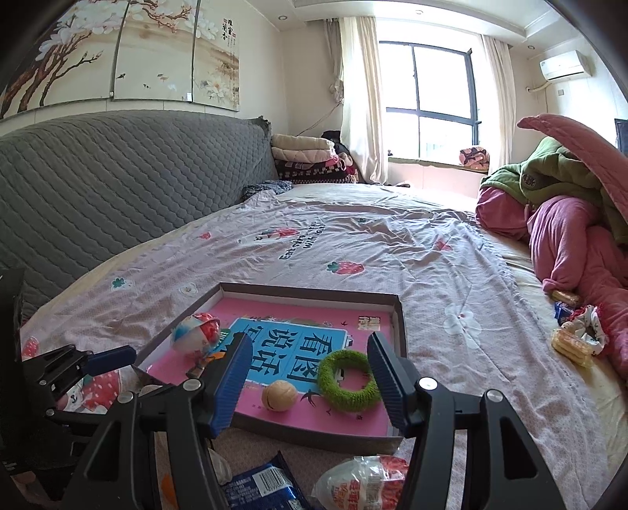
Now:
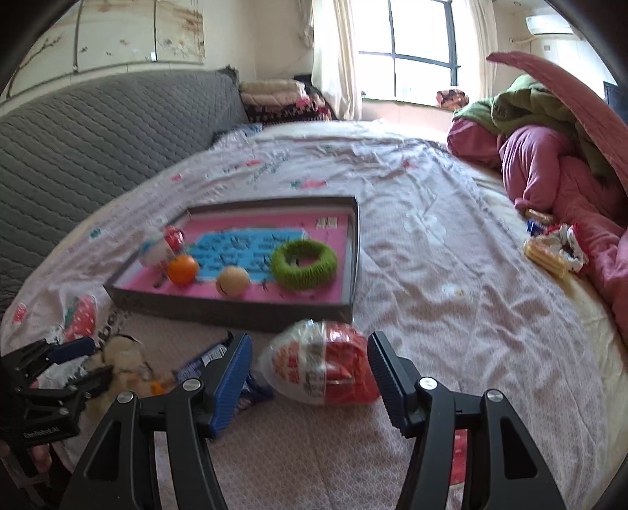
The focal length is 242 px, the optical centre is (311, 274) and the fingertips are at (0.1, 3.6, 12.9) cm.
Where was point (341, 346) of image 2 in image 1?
[396, 483]
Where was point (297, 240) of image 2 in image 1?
[343, 349]
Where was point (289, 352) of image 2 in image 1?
[349, 489]
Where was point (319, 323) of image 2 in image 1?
[376, 461]
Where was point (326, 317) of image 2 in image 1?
[380, 449]
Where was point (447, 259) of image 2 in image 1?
[483, 365]
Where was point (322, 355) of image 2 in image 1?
[379, 491]
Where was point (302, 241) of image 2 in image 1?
[348, 352]
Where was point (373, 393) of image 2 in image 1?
out of view
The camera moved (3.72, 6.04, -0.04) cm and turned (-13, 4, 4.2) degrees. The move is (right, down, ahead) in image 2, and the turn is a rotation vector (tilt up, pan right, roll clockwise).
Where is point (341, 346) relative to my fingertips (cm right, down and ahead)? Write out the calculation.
In image 1: (396, 483)
Lens distortion: too large to triangulate
Depth by eye ≈ 13.3 cm
Right of the camera ≈ 1.7 cm
Down from the camera ≈ 4.1 cm
From the fingertips = (right, down, depth) − fingertips = (1.7, 4.1, 13.3) − (0.1, 3.6, 12.9) = (1.6, 0.5, 0.4) cm
Would closing now pinch that exact spot? yes
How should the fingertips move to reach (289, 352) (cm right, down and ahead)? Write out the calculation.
In image 1: (349, 489)
Lens distortion: too large to triangulate
Depth by eye ≈ 13.3 cm
Right of the camera = (x − centre x) × depth ÷ focal length = (289 − 311) × 13.3 ÷ 242 = -1.2 cm
Down from the camera = (y − centre y) × depth ÷ focal length = (352 − 274) × 13.3 ÷ 242 = 4.3 cm
From the fingertips = (right, down, depth) − fingertips = (-1.2, 4.3, 13.3) − (0.1, 3.6, 12.9) = (-1.3, 0.7, 0.4) cm
Would closing now pinch that exact spot? yes
